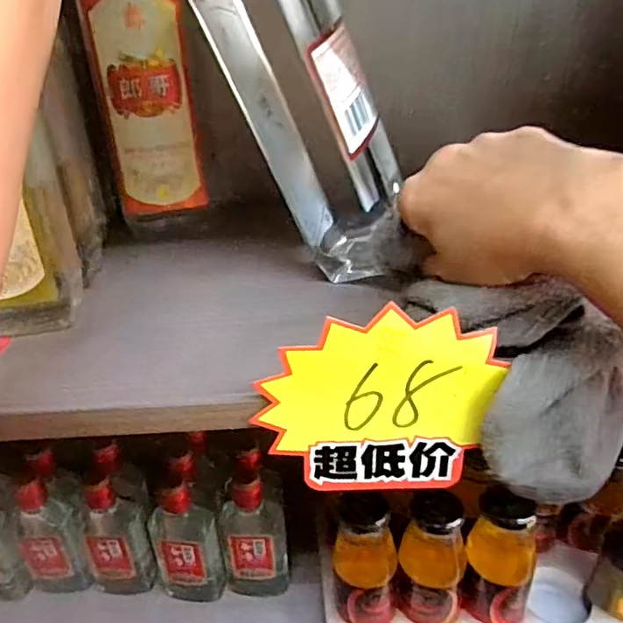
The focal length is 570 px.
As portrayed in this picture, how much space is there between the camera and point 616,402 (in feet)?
0.88

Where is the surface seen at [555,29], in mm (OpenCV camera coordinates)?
(189, -221, 495)

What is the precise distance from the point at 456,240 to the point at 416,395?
2.97 inches

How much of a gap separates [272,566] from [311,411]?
28.8cm

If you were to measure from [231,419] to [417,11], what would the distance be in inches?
14.82

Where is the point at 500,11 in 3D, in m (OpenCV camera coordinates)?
(0.146, -0.234, 0.490)

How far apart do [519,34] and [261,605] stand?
543 millimetres

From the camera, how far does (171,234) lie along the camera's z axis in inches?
18.50

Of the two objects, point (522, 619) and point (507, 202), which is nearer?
point (507, 202)

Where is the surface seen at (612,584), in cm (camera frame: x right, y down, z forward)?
(24.5, 22.7, 48.6)

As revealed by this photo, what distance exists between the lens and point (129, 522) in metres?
0.50

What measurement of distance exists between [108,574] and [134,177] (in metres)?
0.36

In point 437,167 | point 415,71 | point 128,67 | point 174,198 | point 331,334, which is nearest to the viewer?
point 331,334

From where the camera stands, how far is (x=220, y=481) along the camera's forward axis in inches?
20.53

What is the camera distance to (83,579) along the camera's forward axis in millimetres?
522

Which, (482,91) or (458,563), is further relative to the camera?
(482,91)

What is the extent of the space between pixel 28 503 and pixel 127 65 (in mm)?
364

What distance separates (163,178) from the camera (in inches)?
17.28

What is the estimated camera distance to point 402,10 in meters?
0.48

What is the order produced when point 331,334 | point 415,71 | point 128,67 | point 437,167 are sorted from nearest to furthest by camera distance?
1. point 331,334
2. point 437,167
3. point 128,67
4. point 415,71

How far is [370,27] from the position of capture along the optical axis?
1.604ft

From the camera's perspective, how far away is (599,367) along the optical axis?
0.903 ft

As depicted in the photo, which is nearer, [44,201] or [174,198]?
[44,201]
